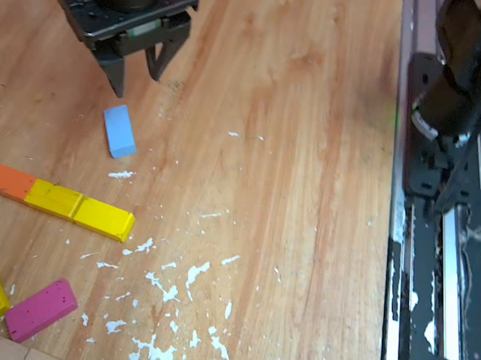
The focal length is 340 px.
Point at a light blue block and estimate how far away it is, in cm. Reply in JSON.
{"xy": [116, 115], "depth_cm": 41.0}
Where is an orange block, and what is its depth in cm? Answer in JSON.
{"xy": [4, 181], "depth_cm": 38.7}
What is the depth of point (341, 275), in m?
0.332
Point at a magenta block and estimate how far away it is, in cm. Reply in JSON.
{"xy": [52, 303], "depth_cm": 32.2}
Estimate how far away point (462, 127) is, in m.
0.347
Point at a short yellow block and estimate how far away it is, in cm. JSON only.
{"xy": [48, 198], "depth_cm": 37.2}
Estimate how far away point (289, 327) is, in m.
0.315
